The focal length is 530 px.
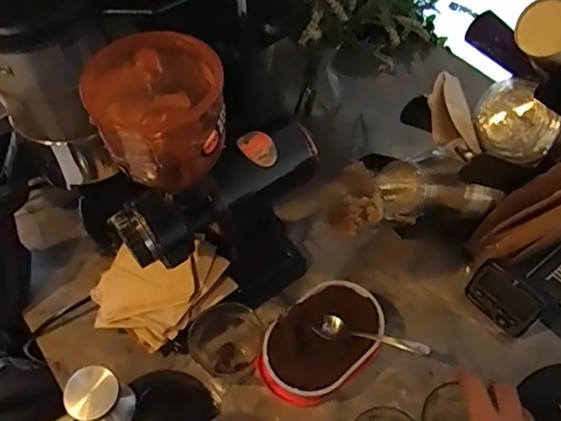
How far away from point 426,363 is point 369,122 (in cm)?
52.6

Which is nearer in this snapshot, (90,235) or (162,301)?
(162,301)

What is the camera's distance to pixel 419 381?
0.602 metres

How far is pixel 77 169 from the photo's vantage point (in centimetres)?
55.9

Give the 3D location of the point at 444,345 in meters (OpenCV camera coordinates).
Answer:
(0.195, 0.161, 0.633)

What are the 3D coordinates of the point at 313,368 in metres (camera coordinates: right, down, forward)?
(0.036, 0.173, 0.579)

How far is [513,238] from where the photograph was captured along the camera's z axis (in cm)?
63.8

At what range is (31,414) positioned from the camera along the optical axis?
1.406 metres

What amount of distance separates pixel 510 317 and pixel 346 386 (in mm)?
208

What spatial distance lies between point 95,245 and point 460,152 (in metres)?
0.478

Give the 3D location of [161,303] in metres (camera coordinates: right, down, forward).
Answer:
(-0.137, 0.106, 0.607)

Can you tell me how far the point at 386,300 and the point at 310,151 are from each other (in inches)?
8.98

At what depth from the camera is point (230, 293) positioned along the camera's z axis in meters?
0.644

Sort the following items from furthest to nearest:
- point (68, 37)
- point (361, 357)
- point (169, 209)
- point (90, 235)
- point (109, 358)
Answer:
point (90, 235) → point (109, 358) → point (361, 357) → point (169, 209) → point (68, 37)

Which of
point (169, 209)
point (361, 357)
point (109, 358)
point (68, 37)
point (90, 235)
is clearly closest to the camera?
point (68, 37)

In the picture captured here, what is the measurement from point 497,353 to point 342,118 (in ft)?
1.746

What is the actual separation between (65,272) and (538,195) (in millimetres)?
604

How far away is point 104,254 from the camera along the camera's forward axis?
27.85 inches

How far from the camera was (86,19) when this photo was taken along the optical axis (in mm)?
457

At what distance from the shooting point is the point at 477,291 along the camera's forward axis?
2.111ft

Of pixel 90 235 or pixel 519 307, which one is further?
pixel 90 235

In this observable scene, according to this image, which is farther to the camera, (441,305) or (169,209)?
(441,305)

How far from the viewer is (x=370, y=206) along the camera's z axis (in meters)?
0.521
